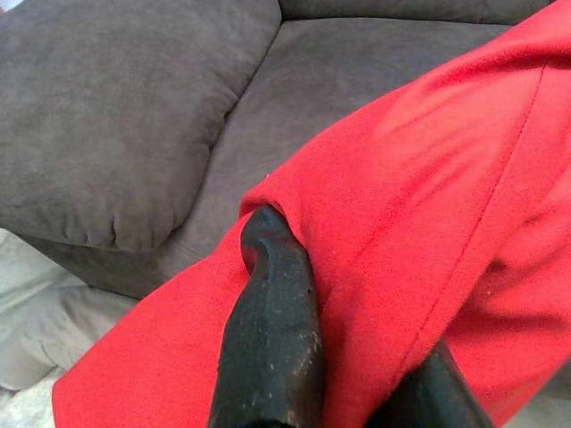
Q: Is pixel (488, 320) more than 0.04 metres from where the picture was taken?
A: yes
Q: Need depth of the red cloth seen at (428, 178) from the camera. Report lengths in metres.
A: Somewhere near 0.066 metres.
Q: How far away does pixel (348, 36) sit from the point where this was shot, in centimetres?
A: 55.3 centimetres, roughly.
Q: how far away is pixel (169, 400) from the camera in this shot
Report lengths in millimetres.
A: 96 millimetres or so.
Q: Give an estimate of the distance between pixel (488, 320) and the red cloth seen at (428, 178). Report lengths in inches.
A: Somewhere around 1.8 inches.
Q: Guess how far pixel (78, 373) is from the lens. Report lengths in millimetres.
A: Depth: 114 millimetres.
